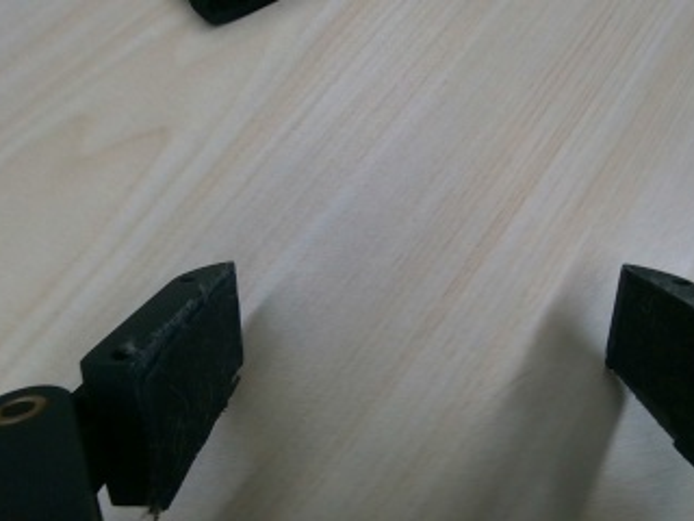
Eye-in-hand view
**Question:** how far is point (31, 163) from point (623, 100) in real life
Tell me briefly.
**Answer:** Estimated: 16 cm.

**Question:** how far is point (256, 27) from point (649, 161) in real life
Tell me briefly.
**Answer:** Estimated: 12 cm.

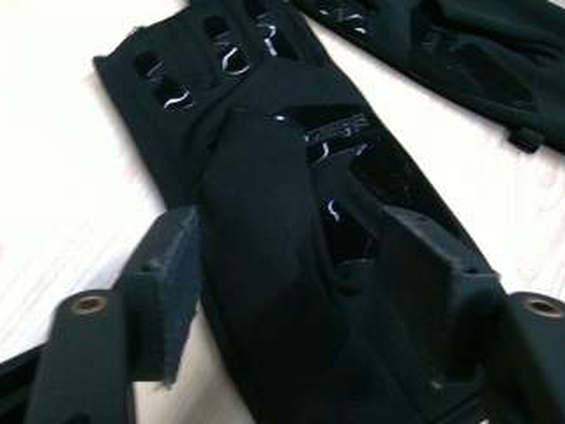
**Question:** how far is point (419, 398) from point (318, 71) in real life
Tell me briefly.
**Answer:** Estimated: 14 cm.

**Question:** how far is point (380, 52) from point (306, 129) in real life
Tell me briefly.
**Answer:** Estimated: 7 cm.

